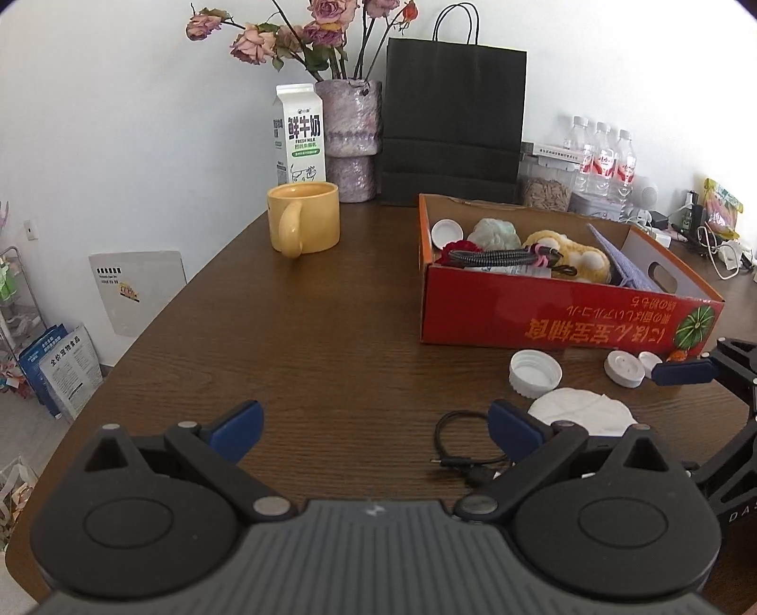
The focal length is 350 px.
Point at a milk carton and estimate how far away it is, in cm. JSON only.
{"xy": [298, 137], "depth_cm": 53.3}
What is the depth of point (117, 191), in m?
0.764
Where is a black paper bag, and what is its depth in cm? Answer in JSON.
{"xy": [454, 123], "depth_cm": 55.4}
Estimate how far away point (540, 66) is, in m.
0.547
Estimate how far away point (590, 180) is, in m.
0.621
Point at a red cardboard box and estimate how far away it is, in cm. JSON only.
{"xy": [568, 317], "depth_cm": 25.8}
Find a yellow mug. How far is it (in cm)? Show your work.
Pixel: (305, 223)
Edge pixels: (268, 221), (340, 217)
Apparent size = sqrt((340 - 268)**2 + (221 - 217)**2) = 72 px
True size ~ 9.3 cm
Distance from the camera = focal length * true size / apparent size = 350 * 9.3 / 72 = 45.2 cm
